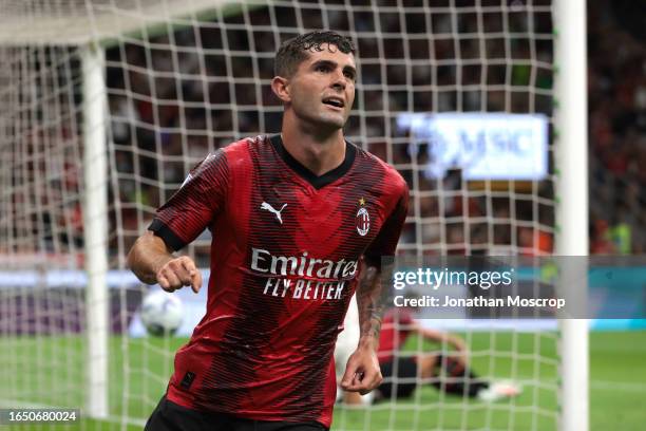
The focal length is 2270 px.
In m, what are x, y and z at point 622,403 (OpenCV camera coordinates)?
(2.46, 1.54, 18.62)

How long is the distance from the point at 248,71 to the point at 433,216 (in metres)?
7.92

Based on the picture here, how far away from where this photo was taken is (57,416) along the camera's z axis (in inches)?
538

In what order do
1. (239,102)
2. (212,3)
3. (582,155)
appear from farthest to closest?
(239,102), (212,3), (582,155)

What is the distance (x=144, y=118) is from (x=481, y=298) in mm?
26703

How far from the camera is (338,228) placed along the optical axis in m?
7.20

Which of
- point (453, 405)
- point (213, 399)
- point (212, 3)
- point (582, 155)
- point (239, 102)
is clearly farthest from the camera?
point (239, 102)

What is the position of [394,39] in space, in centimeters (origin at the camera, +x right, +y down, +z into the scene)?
(125, -307, 3959)

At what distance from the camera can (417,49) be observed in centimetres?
3884

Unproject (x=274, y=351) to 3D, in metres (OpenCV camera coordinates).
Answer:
(-0.15, 0.42, 7.03)

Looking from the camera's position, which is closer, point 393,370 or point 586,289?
point 586,289

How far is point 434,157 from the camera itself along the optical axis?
70.9 feet

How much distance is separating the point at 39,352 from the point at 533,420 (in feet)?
18.1

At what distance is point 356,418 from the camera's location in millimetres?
16594

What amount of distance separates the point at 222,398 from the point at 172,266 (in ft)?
3.48

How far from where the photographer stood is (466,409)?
649 inches

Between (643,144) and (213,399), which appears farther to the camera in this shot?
(643,144)

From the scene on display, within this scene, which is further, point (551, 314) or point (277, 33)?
point (277, 33)

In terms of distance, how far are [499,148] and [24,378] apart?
14.5 ft

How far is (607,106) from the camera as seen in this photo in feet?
143

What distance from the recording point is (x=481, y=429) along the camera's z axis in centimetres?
1572

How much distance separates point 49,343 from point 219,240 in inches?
527

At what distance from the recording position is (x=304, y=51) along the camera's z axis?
716cm
